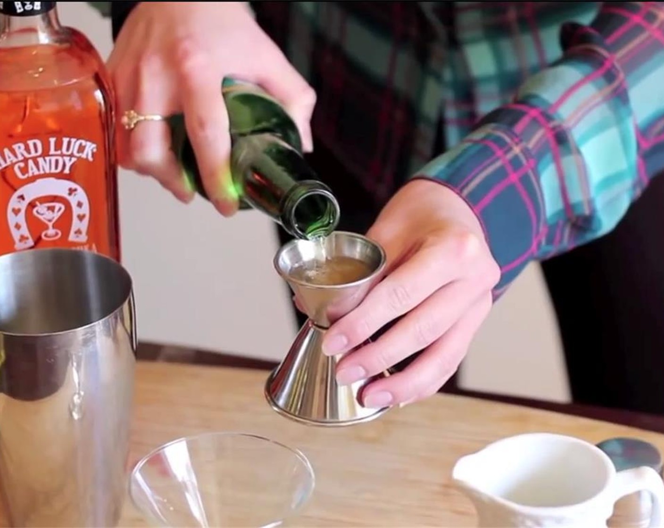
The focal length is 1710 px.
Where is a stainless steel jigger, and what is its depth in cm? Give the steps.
Position in the image: (306, 355)
Edge pixels: (312, 424), (334, 232)
Size in pixels = √((334 - 312)² + (424 - 232)²) = 193 px
Physical size ≈ 7.0 cm
Depth = focal length × physical size / size in pixels = 1710 × 7.0 / 193 = 62.0 cm
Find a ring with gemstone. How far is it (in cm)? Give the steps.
Position in the image: (137, 119)
Edge pixels: (120, 121), (165, 118)
Size in pixels = √((165 - 120)² + (121 - 118)²) = 45 px
Physical size ≈ 1.9 cm
Depth = focal length × physical size / size in pixels = 1710 × 1.9 / 45 = 72.2 cm
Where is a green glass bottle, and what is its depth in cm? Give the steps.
Position in the image: (265, 164)
Edge pixels: (221, 87), (330, 232)
Size in pixels = √((330 - 221)² + (232 - 87)²) = 181 px
Physical size ≈ 7.3 cm
Depth = focal length × physical size / size in pixels = 1710 × 7.3 / 181 = 69.0 cm
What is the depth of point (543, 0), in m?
0.84
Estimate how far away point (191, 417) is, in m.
0.71
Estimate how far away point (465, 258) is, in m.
0.65
